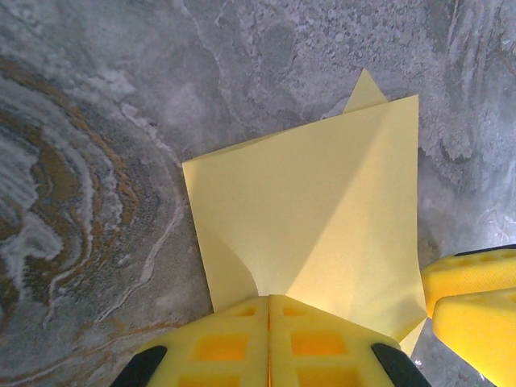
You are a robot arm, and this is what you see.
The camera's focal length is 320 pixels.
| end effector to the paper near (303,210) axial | 15 mm. |
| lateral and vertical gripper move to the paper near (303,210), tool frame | 11 mm to the right / 27 mm up. |
